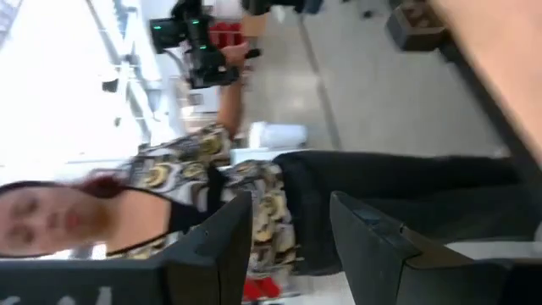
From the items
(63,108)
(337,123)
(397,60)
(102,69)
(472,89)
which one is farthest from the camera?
(102,69)

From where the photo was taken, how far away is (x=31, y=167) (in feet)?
10.884

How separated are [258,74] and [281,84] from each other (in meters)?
1.428

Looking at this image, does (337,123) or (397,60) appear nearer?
(397,60)

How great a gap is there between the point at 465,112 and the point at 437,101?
0.170 metres

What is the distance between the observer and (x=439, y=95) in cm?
132.6

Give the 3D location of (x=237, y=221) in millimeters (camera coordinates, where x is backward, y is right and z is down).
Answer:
(-78, -9, 19)

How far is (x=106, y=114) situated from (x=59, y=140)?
698 millimetres

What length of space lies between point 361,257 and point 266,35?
5.334m

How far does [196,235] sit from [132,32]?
17.598 ft

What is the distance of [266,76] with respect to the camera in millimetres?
5091

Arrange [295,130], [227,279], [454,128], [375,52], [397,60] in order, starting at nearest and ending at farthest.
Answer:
[227,279] < [454,128] < [397,60] < [375,52] < [295,130]

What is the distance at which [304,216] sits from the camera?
578 millimetres

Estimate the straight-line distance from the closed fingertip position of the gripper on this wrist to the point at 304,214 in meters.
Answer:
0.486

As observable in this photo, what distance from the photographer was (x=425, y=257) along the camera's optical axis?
0.192ft

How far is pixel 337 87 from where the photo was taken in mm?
2409

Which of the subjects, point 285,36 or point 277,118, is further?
point 277,118

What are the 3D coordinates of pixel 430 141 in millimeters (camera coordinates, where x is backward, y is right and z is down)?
(-1399, 827, -66)

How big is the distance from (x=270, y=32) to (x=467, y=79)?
15.848 ft

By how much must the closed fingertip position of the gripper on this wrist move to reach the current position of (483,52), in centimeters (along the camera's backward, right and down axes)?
(-13.8, 18.4, -11.2)

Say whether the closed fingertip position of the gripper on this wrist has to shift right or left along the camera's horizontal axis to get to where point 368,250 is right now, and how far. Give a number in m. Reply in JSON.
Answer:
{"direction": "right", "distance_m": 0.017}

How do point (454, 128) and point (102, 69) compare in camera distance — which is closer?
point (454, 128)

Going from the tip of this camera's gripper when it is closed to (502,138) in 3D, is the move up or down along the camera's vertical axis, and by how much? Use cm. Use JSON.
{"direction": "up", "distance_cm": 3.3}

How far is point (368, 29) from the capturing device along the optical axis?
73.99 inches

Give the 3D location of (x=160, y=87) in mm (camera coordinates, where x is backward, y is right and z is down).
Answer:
(-4771, -1884, -1165)

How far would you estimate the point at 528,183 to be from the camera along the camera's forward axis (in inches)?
8.62

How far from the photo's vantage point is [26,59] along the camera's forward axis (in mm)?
3318
